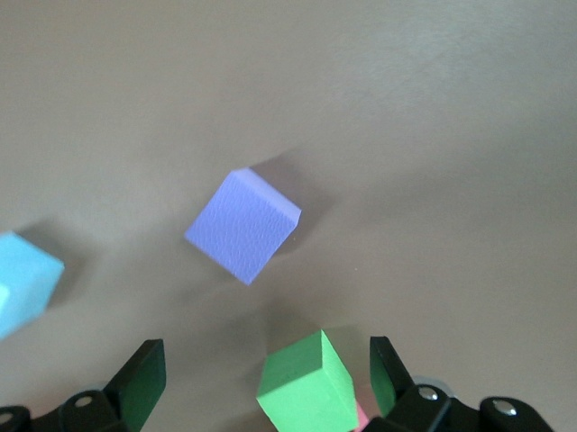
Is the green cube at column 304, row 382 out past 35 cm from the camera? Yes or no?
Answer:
no
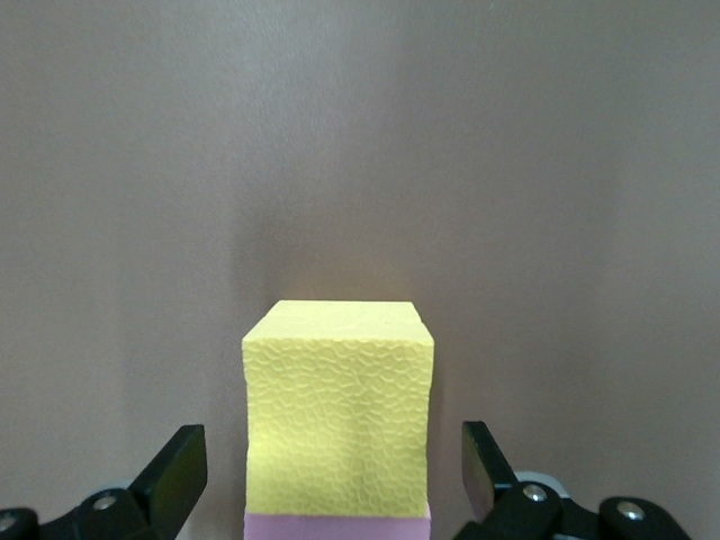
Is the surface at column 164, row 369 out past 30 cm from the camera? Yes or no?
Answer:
no
